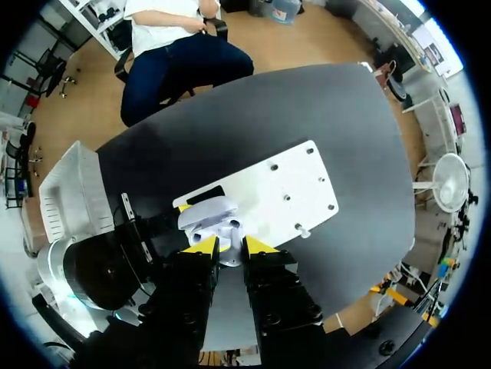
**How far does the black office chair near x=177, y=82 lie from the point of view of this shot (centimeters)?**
62.6 centimetres

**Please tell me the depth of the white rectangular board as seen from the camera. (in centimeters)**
28.9 centimetres

